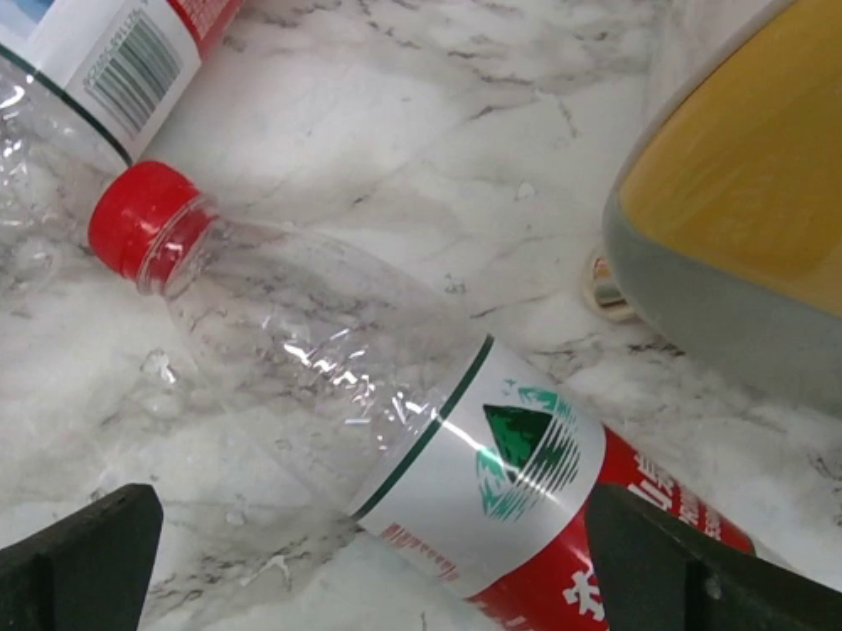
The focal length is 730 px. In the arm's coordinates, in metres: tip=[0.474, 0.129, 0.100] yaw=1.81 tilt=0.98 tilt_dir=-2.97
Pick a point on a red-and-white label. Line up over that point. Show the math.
Red-and-white label: pixel (477, 500)
Spot straight below the gripper: (360, 496)
Offset right in the image ≈ 0.028 m
Offset up in the image ≈ -0.001 m
Image right, in the arm's axes = (cos(yaw), sin(yaw)) = (cos(1.81), sin(1.81)) = (-0.237, 0.972)
Image up, in the arm's axes = (-sin(yaw), cos(yaw)) = (-0.972, -0.237)
Move = offset right × image right + offset up × image up = 0.028 × (-0.237, 0.972) + (-0.001) × (-0.972, -0.237) = (-0.006, 0.027) m
New position = tip + move = (0.474, 0.129) + (-0.006, 0.027) = (0.468, 0.156) m
Distance to move = √((-0.006)² + 0.027²) = 0.028 m
Lined up before moving (within 0.02 m)? 0.028 ≥ 0.02, so no
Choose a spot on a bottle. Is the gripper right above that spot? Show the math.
Bottle: pixel (5, 101)
Spot straight below the gripper: (360, 496)
Offset right in the image ≈ -0.085 m
Offset up in the image ≈ 0.096 m
Image right, in the arm's axes = (cos(yaw), sin(yaw)) = (cos(1.81), sin(1.81)) = (-0.237, 0.972)
Image up, in the arm's axes = (-sin(yaw), cos(yaw)) = (-0.972, -0.237)
Move = offset right × image right + offset up × image up = -0.085 × (-0.237, 0.972) + 0.096 × (-0.972, -0.237) = (-0.073, -0.105) m
New position = tip + move = (0.474, 0.129) + (-0.073, -0.105) = (0.401, 0.024) m
Distance to move = √((-0.073)² + (-0.105)²) = 0.128 m
Lined up (within 0.02 m)? 0.128 ≥ 0.02, so no
